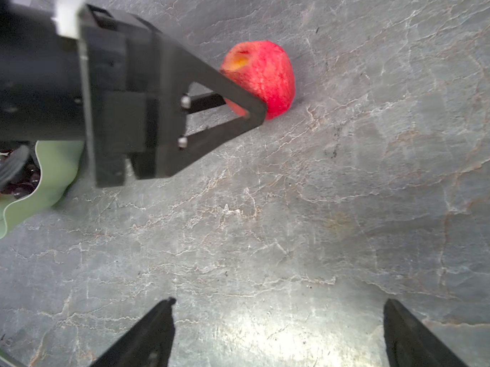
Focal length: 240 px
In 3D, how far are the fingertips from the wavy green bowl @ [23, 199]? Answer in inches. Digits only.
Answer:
12.8
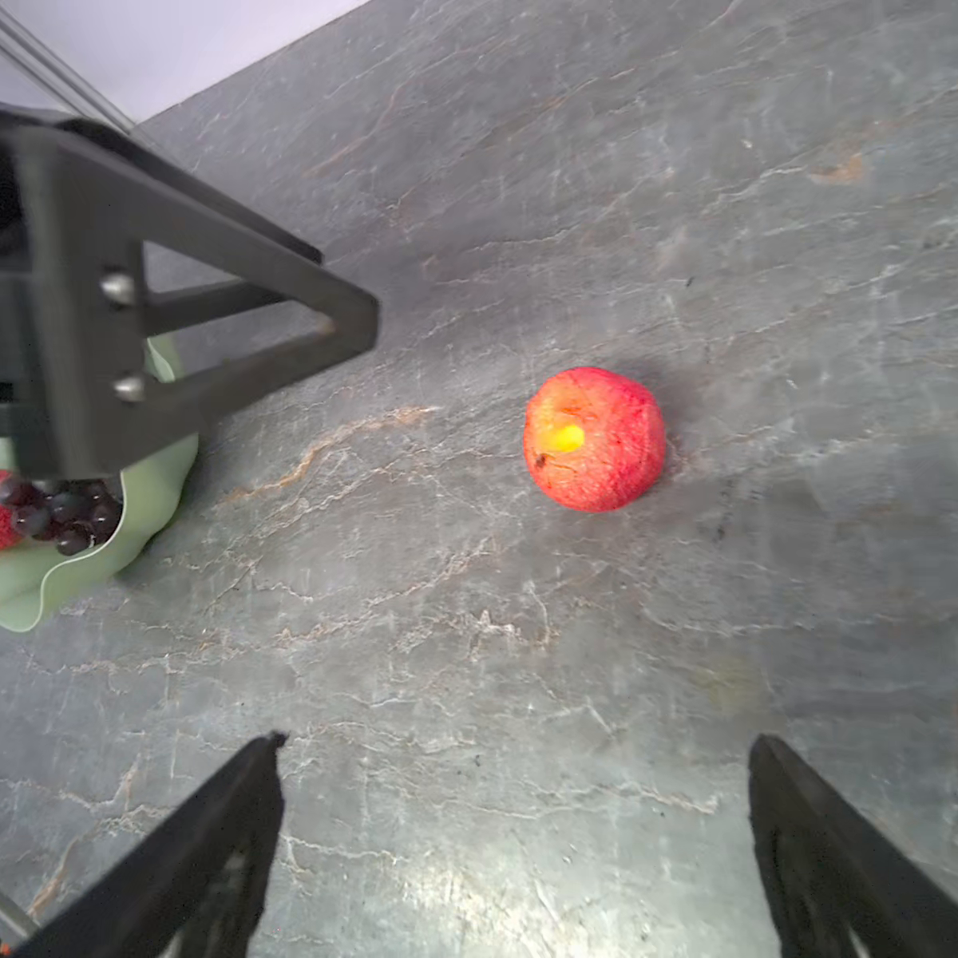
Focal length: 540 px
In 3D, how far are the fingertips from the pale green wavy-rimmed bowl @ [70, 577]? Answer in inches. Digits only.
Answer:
13.3
